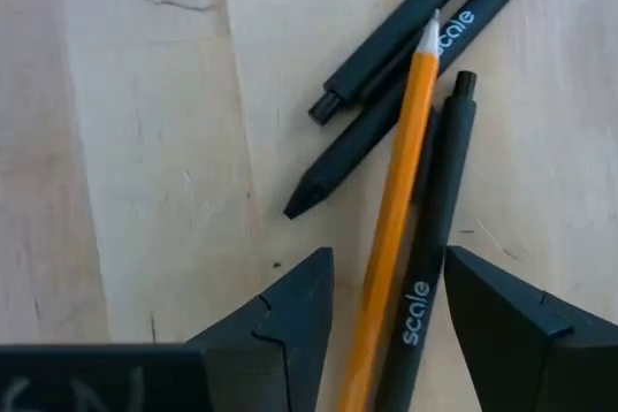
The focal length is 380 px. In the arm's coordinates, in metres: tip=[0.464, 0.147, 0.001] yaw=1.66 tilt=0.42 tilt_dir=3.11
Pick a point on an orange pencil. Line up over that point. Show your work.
Orange pencil: pixel (396, 205)
Going straight down, the gripper lands at: (397, 268)
Error right in the picture ≈ -0.001 m
Error up in the picture ≈ 0.018 m
Picture right, in the arm's axes = (cos(yaw), sin(yaw)) = (cos(1.66), sin(1.66)) = (-0.089, 0.996)
Picture up, in the arm's axes = (-sin(yaw), cos(yaw)) = (-0.996, -0.089)
Move = error right · picture right + error up · picture up = -0.001 · (-0.089, 0.996) + 0.018 · (-0.996, -0.089) = (-0.018, -0.003) m
New position = tip + move = (0.464, 0.147) + (-0.018, -0.003) = (0.446, 0.144) m
Distance to move = √((-0.018)² + (-0.003)²) = 0.018 m
Already lined up (within 0.02 m)? 0.018 < 0.02, so yes
